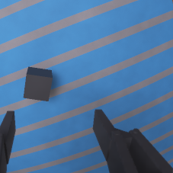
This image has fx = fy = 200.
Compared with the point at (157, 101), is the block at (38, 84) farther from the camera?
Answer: no
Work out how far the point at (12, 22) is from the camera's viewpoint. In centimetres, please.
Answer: 29.6 centimetres
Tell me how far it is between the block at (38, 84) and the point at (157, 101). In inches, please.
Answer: 10.2 inches
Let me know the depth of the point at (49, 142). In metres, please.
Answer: 0.398 metres
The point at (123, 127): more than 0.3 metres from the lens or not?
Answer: yes
